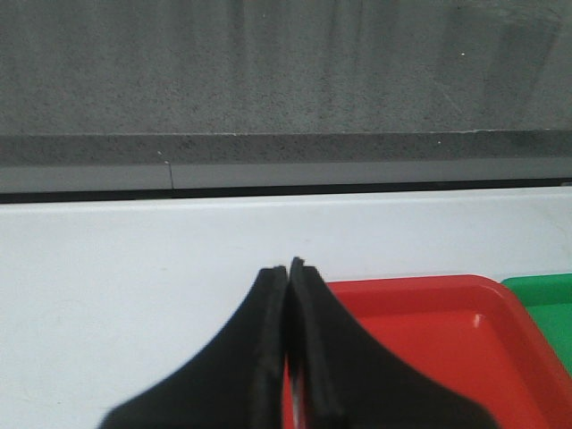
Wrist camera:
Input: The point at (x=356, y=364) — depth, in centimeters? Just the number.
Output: 7.0
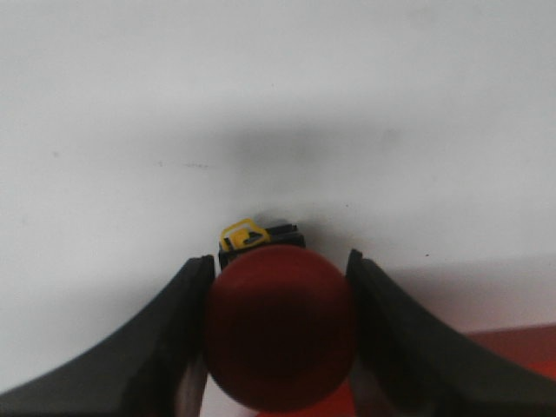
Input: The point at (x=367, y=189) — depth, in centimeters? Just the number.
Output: 18.1
